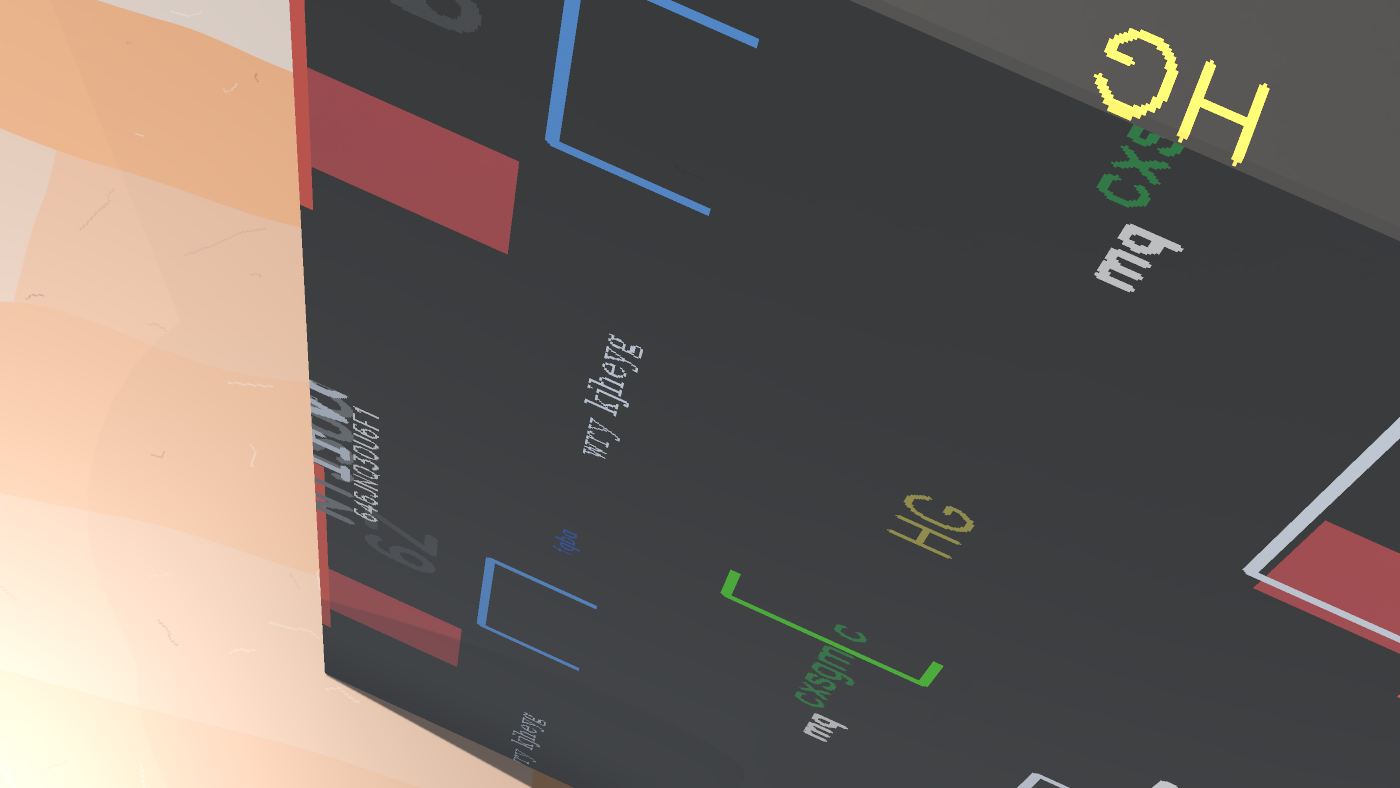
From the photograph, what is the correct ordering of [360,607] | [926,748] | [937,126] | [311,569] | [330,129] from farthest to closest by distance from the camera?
[311,569], [360,607], [926,748], [330,129], [937,126]

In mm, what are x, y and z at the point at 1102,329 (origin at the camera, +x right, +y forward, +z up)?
(41, 234, 7)

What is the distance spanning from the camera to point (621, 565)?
34.6cm

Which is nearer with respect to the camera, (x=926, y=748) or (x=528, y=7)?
(x=528, y=7)

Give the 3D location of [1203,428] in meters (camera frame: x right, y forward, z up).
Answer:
(0.053, 0.243, -0.004)

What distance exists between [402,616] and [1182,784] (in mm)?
148

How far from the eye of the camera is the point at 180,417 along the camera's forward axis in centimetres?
48.3

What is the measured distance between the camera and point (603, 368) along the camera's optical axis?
11.42 inches

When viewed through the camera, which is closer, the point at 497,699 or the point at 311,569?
the point at 497,699

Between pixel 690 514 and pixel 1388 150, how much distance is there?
13.5 cm

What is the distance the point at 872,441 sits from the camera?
0.908 ft

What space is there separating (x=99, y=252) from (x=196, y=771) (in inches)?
4.61

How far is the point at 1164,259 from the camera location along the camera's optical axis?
219 mm

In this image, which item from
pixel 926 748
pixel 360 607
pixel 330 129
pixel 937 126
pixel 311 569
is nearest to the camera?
pixel 937 126

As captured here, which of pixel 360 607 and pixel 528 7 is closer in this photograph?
pixel 528 7

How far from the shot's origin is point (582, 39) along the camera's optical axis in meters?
0.228

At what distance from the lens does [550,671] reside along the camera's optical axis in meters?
0.404

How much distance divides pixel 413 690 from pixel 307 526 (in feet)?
0.160

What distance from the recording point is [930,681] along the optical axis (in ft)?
1.100

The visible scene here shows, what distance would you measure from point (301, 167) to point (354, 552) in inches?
5.03

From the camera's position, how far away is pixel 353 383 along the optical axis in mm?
328

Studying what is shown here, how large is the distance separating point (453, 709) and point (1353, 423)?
25.3 cm

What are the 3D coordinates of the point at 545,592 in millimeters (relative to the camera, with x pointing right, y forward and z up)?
(-25, 370, -32)
